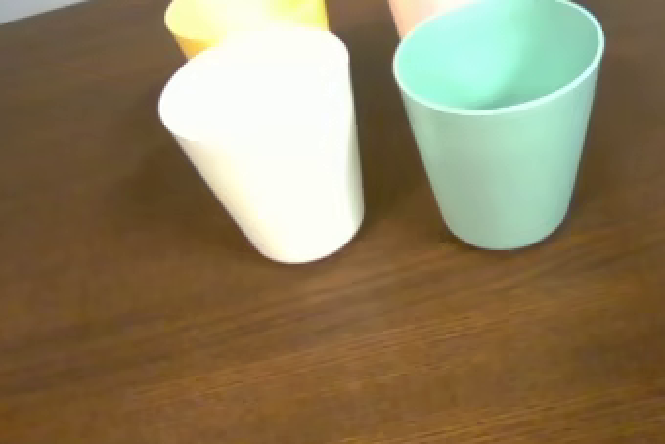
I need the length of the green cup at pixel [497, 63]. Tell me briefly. It comes to about 0.097 m.
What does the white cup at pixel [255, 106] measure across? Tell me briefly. Approximately 0.067 m.
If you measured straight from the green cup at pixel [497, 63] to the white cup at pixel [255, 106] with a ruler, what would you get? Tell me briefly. Roughly 0.108 m in a straight line.
